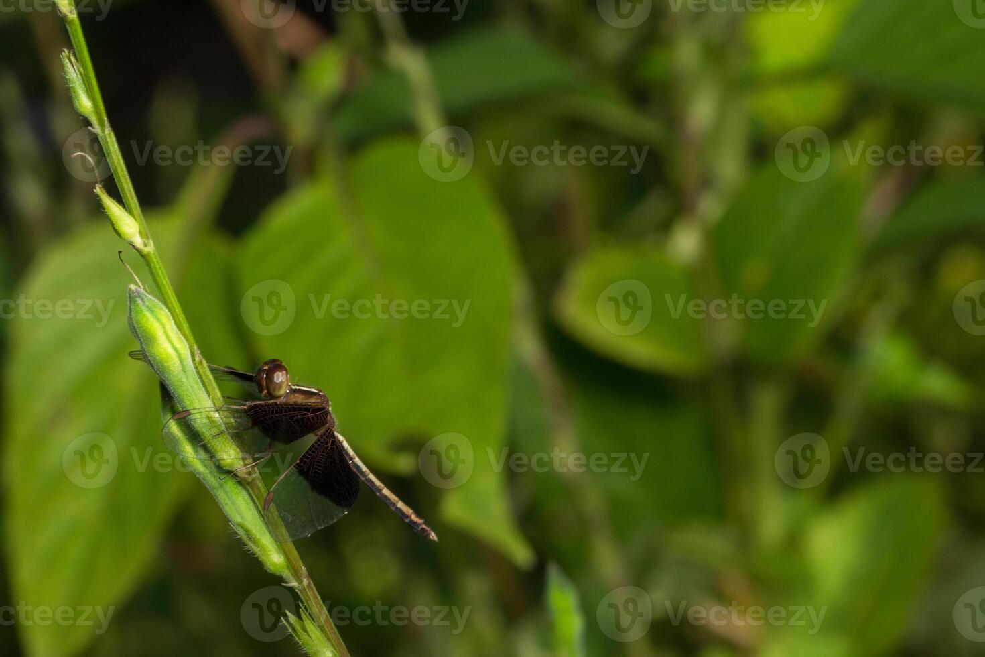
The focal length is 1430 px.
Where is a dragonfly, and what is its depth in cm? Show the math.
Position in the image: (287, 426)
Endpoints: (139, 350), (435, 539)
Size in the image = sqrt((435 - 139)**2 + (539 - 350)**2) = 351 px
Real size ~ 3.1 cm
Depth = focal length * real size / size in the image = 1430 * 3.1 / 351 = 12.6 cm
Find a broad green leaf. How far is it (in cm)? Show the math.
Position in the image: (381, 341)
Endpoints: (325, 182), (523, 562)
Size in the image = sqrt((523 - 325)**2 + (562 - 182)**2) = 428 px
Real size ~ 5.0 cm
Depth = focal length * real size / size in the image = 1430 * 5.0 / 428 = 16.7 cm
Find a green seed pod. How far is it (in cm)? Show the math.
Position in the image: (186, 441)
Endpoints: (130, 287), (289, 580)
Size in the image = sqrt((289 - 130)**2 + (580 - 287)**2) = 333 px
Real size ~ 2.4 cm
Depth = focal length * real size / size in the image = 1430 * 2.4 / 333 = 10.3 cm
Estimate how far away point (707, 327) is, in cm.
19.2
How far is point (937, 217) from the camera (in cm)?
19.3
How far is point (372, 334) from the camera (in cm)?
16.6
